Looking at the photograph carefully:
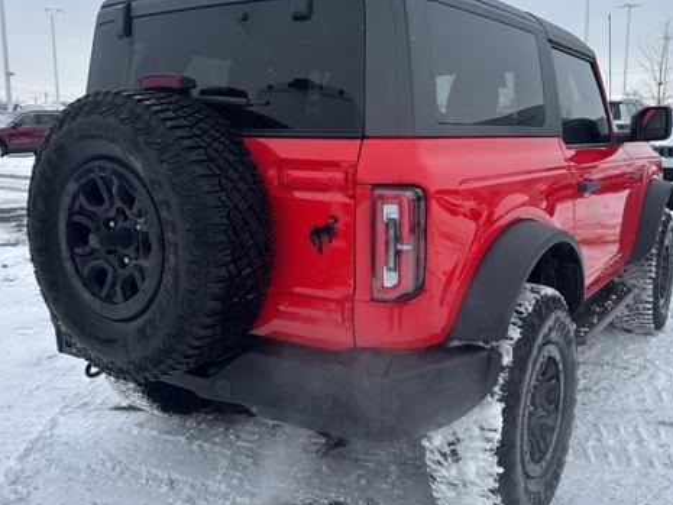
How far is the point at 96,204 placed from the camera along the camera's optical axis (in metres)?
2.25

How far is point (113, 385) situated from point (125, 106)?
5.30ft

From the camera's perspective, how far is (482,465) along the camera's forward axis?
88.9 inches

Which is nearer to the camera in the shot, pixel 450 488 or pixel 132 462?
pixel 450 488

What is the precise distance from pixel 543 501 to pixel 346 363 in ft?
3.41

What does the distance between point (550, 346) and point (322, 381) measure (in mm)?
983

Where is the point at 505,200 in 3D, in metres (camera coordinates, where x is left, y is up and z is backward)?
(-0.62, 0.19, -2.39)

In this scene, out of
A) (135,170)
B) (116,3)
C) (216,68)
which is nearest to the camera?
(135,170)

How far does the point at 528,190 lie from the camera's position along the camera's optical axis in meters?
2.57

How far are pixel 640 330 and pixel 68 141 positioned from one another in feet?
12.9

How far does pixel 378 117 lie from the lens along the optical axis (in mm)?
2036

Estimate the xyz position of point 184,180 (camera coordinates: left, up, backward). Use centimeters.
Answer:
(46, 22, -200)

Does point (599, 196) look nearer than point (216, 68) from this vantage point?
No

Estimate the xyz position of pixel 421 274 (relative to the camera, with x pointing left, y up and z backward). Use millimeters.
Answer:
(-267, -67, -2042)

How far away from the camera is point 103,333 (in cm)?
232

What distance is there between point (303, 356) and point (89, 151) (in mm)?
982

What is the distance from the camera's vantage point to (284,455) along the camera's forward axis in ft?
9.98

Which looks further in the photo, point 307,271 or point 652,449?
point 652,449

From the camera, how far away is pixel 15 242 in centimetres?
789

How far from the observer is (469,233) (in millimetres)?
2177

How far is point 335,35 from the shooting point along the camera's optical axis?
7.16ft

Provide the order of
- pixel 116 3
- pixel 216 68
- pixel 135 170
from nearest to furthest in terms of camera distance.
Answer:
pixel 135 170 < pixel 216 68 < pixel 116 3

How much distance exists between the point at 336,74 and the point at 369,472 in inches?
67.4
